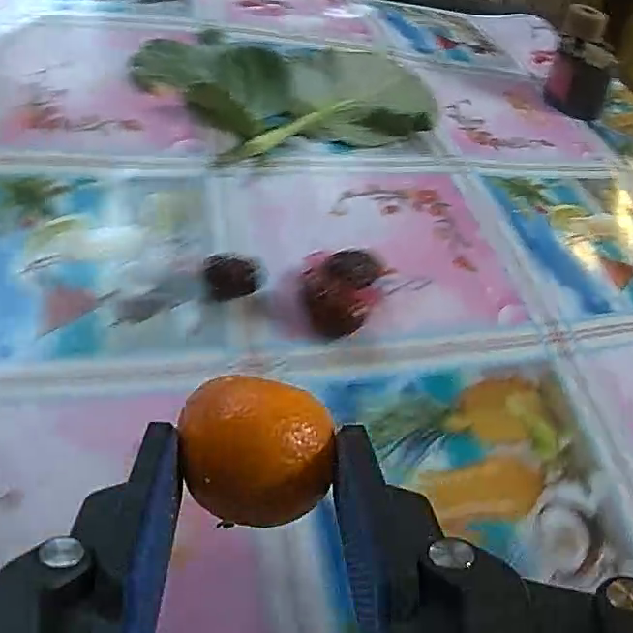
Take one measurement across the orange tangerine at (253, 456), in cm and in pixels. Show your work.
Actual size ≈ 3.1 cm
Opposite edges: (246, 525), (262, 377)
Size in the image = √((262 - 246)² + (525 - 377)²) = 149 px
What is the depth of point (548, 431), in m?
0.23
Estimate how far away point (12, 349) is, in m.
0.24
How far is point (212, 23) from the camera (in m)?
0.42
